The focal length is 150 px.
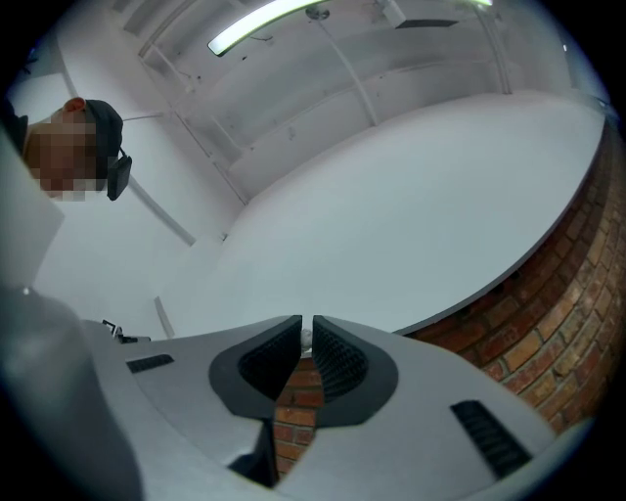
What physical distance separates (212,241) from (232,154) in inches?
49.10

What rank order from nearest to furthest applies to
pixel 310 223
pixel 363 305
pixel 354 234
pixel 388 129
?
pixel 363 305 < pixel 354 234 < pixel 310 223 < pixel 388 129

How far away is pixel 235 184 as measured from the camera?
5.343ft

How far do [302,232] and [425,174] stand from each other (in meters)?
0.525

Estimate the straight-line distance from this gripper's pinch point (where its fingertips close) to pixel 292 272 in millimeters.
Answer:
378

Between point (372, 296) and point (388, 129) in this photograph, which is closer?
point (372, 296)

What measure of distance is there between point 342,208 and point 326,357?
0.536 metres

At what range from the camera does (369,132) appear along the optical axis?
1.158 meters

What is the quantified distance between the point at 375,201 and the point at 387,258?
0.251m

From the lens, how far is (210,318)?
563mm

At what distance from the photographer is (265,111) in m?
1.316

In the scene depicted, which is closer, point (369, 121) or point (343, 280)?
point (343, 280)

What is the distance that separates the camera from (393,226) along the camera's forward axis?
1.222ft

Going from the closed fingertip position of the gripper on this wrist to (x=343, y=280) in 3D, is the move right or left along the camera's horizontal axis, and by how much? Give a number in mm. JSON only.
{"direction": "right", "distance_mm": 91}

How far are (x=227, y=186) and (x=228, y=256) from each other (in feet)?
3.500

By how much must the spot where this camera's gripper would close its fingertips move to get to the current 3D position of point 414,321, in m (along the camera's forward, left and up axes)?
(0.107, -0.192, -0.082)

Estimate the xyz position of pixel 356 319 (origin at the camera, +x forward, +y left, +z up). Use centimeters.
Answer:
(27.6, -9.5, -15.1)

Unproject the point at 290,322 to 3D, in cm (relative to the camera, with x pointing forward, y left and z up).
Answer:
(9.6, 1.4, -5.4)

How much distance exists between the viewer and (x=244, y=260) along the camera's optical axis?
73.6cm

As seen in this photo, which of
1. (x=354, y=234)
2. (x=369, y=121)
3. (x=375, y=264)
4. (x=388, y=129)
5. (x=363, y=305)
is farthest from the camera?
(x=369, y=121)

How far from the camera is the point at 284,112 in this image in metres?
1.338

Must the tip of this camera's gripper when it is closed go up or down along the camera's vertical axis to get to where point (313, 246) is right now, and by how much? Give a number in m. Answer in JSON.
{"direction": "up", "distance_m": 0.051}

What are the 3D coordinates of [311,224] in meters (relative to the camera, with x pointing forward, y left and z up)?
(0.610, -0.007, 0.087)

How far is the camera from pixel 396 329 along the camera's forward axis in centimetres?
22.3

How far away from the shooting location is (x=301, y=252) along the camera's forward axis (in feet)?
1.712

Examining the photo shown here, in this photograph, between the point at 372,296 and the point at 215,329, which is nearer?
the point at 372,296

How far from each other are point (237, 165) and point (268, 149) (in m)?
0.435
